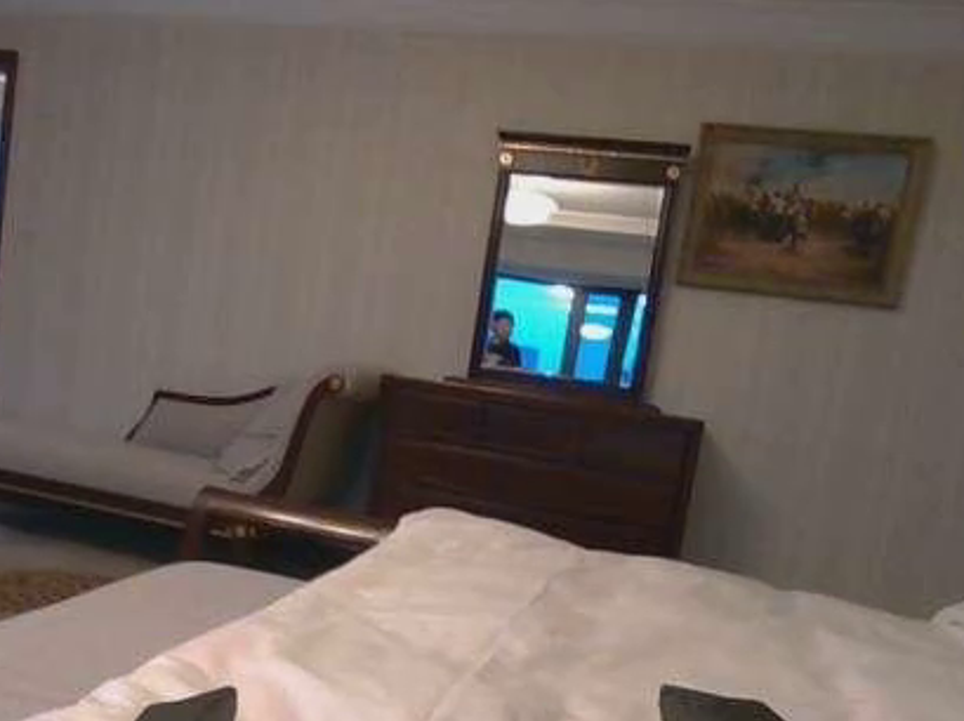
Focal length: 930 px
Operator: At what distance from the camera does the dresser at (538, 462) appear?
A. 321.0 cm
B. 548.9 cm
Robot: A
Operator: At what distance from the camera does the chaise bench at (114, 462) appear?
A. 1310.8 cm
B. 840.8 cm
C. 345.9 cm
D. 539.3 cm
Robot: C
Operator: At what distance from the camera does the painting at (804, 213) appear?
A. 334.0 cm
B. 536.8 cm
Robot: A
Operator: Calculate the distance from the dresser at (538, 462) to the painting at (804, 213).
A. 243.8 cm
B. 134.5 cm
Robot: B
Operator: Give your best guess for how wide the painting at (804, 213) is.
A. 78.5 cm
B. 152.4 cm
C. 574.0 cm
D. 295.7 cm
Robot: A
